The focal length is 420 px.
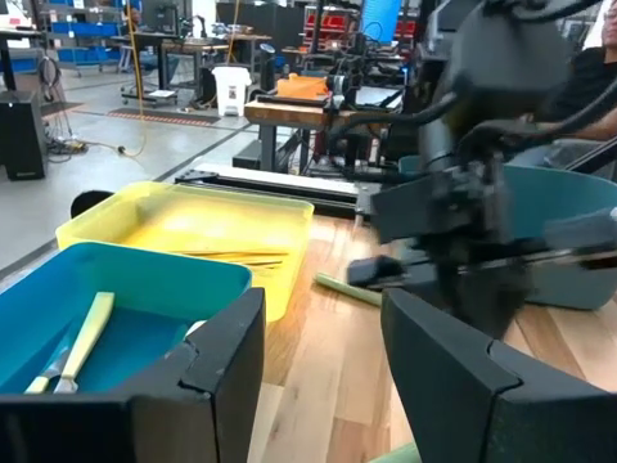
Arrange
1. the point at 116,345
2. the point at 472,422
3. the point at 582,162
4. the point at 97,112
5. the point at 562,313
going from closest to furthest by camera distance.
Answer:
the point at 472,422
the point at 116,345
the point at 562,313
the point at 582,162
the point at 97,112

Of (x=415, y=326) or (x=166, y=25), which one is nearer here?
(x=415, y=326)

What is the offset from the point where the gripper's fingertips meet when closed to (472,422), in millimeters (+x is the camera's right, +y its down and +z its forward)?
(20, 10, -44)

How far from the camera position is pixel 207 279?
0.397 meters

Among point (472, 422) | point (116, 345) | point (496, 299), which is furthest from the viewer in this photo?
point (116, 345)

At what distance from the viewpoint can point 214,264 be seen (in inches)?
15.39

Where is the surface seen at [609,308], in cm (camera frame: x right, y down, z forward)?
(36.1, 9.2, 51.0)

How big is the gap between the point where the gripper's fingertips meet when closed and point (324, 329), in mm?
325

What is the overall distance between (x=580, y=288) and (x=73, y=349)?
20.67 inches

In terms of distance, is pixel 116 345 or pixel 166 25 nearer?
pixel 116 345

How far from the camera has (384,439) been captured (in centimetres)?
31.3

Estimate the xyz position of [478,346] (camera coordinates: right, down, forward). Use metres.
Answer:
(0.029, 0.020, 0.073)

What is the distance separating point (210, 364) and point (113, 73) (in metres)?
7.050

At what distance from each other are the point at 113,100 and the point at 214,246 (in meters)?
5.878

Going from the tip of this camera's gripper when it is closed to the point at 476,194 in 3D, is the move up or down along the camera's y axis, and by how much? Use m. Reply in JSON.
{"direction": "up", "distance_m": 0.042}

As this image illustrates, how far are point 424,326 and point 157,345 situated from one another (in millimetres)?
353

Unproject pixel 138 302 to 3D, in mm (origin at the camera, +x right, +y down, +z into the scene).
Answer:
(-176, 74, 421)

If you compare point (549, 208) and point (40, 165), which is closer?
point (549, 208)

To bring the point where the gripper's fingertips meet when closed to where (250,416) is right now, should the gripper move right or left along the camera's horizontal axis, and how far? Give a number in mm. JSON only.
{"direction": "left", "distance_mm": 17}

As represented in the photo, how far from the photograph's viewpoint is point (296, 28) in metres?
5.021

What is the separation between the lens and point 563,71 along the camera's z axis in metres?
0.230

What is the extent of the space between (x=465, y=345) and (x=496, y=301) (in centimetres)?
21.3

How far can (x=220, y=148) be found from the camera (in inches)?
168.72

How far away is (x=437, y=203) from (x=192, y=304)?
0.887 ft

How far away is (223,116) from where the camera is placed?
17.954ft

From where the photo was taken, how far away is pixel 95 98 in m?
5.486

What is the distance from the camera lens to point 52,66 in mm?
4685
